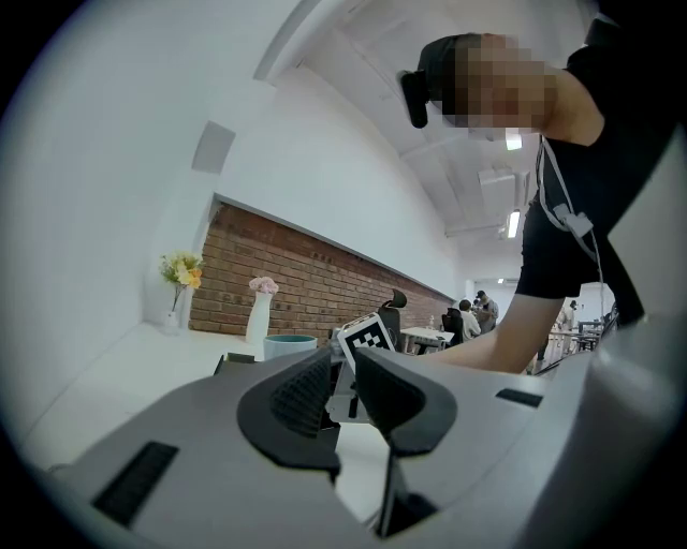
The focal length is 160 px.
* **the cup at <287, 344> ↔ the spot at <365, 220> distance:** 133 centimetres
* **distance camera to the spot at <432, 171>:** 205 centimetres
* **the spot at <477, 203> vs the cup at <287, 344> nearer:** The cup at <287, 344>
